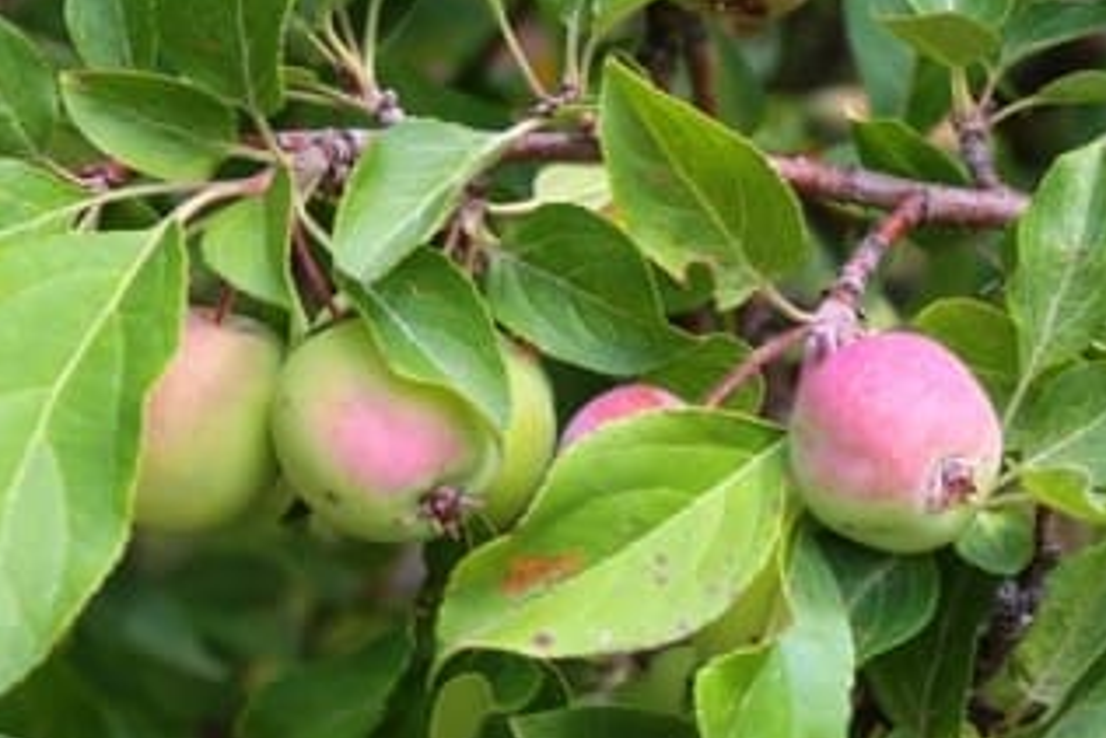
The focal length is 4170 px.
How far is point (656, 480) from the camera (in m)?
0.723
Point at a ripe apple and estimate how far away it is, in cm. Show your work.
Pixel: (894, 442)
Endpoints: (845, 344), (943, 543)
Size in the image = √((943 - 845)² + (543 - 344)²) = 222 px
Actual size ≈ 3.8 cm
Depth = focal length · actual size / size in the image = 4170 · 3.8 / 222 = 71.4 cm
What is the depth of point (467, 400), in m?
0.734
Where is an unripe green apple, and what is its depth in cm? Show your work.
Pixel: (376, 442)
Endpoints: (281, 369), (467, 508)
Size in the image = √((467 - 281)² + (508 - 369)²) = 232 px
Actual size ≈ 4.1 cm
Depth = focal length · actual size / size in the image = 4170 · 4.1 / 232 = 73.7 cm
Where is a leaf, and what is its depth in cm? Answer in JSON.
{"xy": [29, 445], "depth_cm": 68.4}
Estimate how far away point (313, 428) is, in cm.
73.0
